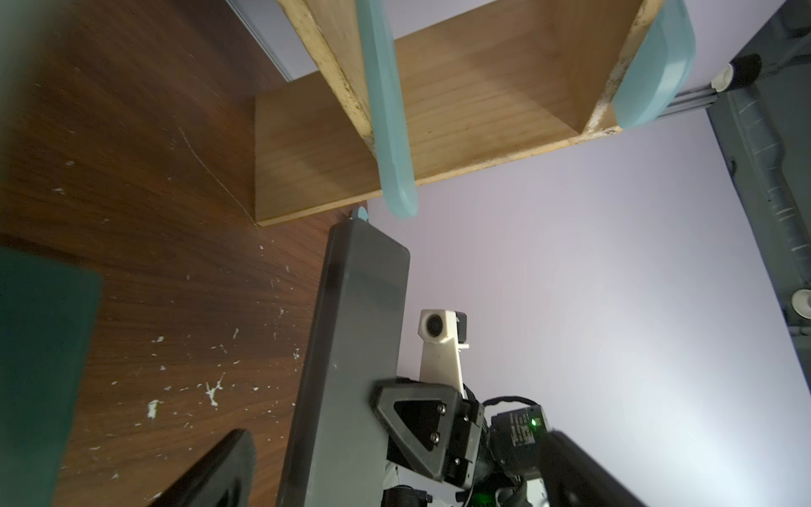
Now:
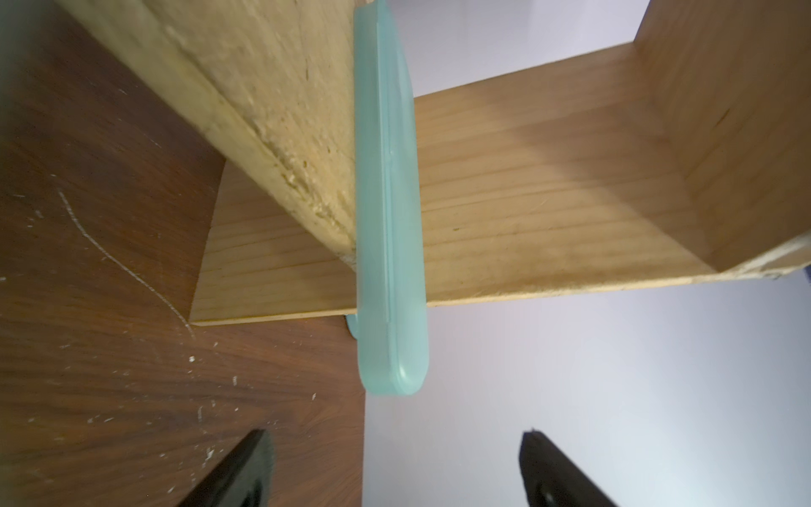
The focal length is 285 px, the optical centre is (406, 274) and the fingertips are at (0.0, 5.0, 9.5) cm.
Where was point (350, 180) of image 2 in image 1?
[365, 89]
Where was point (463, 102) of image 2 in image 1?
[429, 40]
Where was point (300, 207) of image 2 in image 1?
[349, 102]
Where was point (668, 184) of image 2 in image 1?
[557, 84]
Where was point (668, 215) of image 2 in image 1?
[556, 104]
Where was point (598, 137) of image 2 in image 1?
[517, 57]
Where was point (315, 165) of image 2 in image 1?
[353, 79]
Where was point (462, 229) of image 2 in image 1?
[433, 131]
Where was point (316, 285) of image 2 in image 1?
[340, 183]
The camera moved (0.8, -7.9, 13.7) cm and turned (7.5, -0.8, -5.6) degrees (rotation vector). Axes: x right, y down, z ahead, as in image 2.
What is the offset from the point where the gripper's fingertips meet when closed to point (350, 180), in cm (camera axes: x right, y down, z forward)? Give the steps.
Match in image 1: (365, 89)
Lens distortion: small, but non-square pixels can throw off triangulation
Depth by eye: about 13.8 cm
Right of the camera: about -2.7 cm
Down from the camera: about -4.3 cm
From the fingertips = (right, down, depth) - fingertips = (-2.7, -4.3, 13.8) - (0.0, 5.0, 9.5) = (-2.7, -9.3, 4.3) cm
Between the fingers? no
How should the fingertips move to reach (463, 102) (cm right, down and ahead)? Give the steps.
Match in image 1: (429, 40)
Lens distortion: small, but non-square pixels can throw off triangulation
Depth by eye: about 26.1 cm
Right of the camera: about 5.3 cm
Down from the camera: about -14.8 cm
From the fingertips = (right, down, depth) - fingertips = (5.3, -14.8, 26.1) - (0.0, 5.0, 9.5) = (5.3, -19.8, 16.6) cm
Between the fingers? no
